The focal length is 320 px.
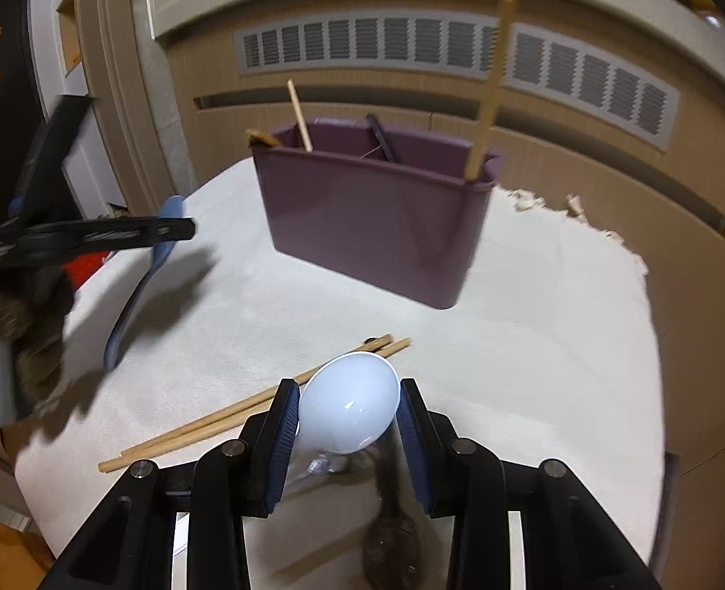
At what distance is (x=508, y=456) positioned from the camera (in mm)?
159

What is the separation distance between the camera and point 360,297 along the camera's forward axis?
0.818ft

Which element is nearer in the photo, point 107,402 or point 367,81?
point 107,402

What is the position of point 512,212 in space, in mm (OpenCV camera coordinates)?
(174, -96, 329)

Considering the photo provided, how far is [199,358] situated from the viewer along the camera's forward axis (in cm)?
21.0

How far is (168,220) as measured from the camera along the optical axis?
20.1 centimetres

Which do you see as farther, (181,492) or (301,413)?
(301,413)

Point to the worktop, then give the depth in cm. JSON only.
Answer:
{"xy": [529, 341], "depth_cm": 21.6}

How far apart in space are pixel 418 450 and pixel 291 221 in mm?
215

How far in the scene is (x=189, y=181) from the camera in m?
0.59

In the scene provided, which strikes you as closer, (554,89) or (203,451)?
(203,451)

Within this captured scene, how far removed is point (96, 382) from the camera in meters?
0.19

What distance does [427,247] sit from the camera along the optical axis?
206 millimetres

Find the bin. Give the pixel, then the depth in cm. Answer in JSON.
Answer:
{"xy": [375, 213], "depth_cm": 20.7}

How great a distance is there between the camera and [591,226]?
0.31m

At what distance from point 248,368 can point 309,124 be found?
0.726ft

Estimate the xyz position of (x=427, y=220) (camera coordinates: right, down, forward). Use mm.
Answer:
(41, -46, 192)

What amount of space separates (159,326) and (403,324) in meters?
0.20

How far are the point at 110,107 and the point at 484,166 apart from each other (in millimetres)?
639

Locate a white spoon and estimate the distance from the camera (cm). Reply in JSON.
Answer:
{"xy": [349, 411], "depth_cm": 12.6}
